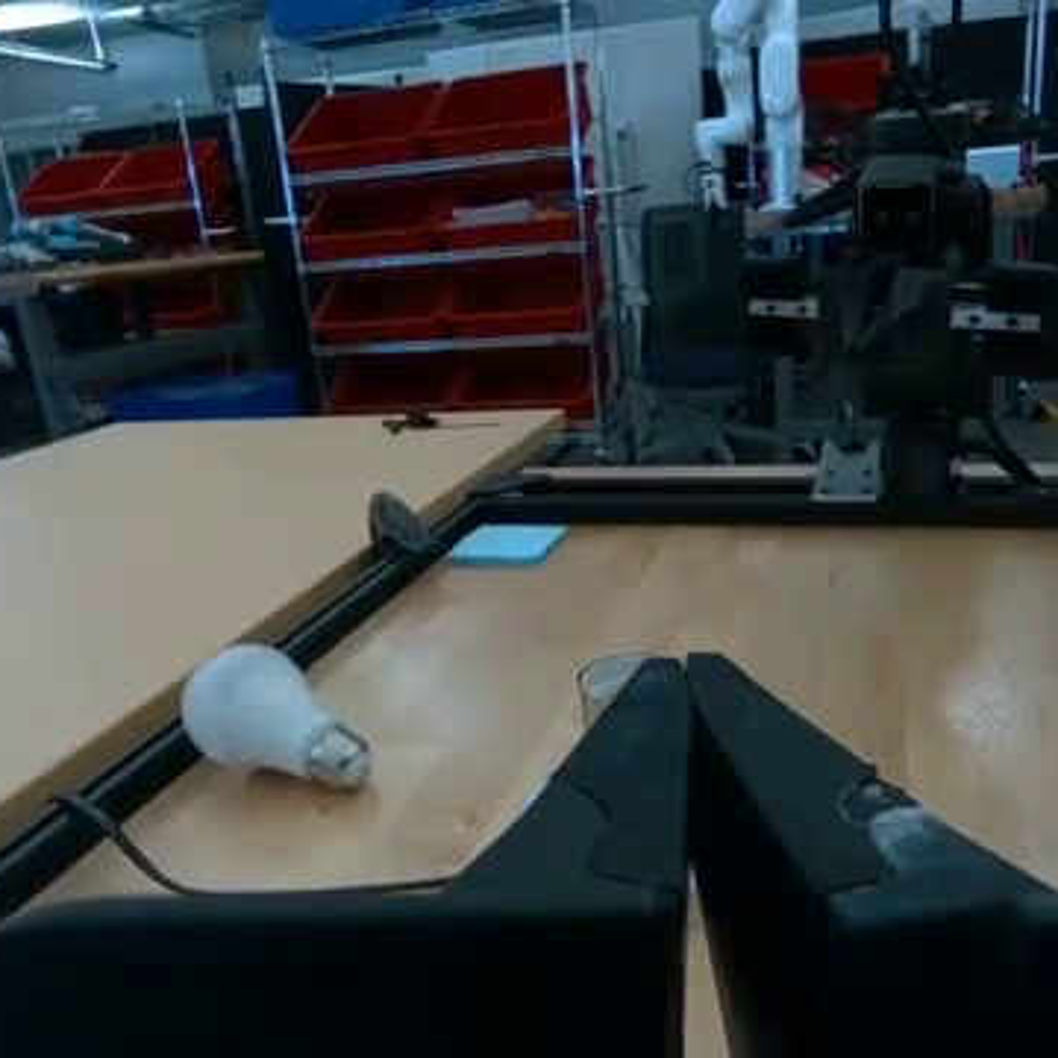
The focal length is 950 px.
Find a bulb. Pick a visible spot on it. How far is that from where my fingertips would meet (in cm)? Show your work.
Where the fingertips would meet: pixel (690, 703), depth ≈ 11.0 cm
Bulb: pixel (257, 721), depth ≈ 43.7 cm
Ahead = object depth - fingertip depth = 43.7 - 11.0 = 32.7 cm
Right of the fingertips ≈ -16.9 cm
Down from the fingertips ≈ 6.6 cm
Straight-line distance = √(ahead² + right² + down²) = √(32.7² + (-16.9)² + 6.6²) = 37.4 cm
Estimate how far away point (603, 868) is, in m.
0.061
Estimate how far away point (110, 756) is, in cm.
49.4
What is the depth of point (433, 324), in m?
3.460
